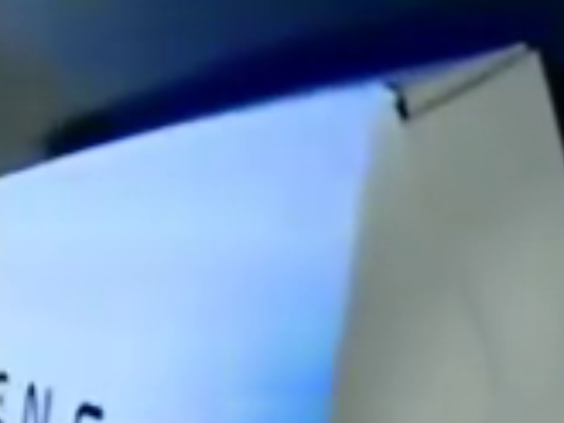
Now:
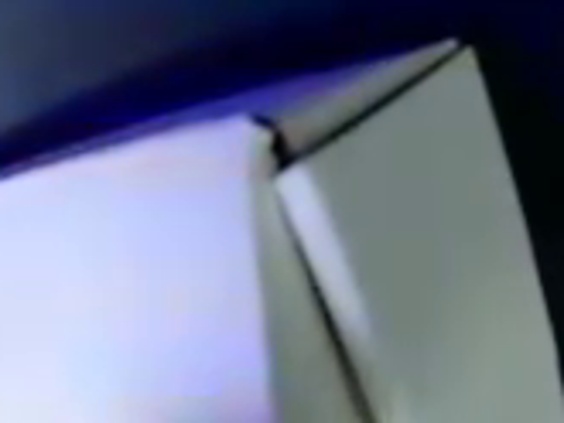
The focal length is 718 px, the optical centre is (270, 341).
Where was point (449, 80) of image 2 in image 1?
moved
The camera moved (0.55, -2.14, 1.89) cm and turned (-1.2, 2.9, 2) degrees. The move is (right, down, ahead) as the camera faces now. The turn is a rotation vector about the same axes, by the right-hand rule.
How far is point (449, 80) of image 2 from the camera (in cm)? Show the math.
In image 1: it moved, so can't triangulate
Estimated depth ≈ 8.5 cm
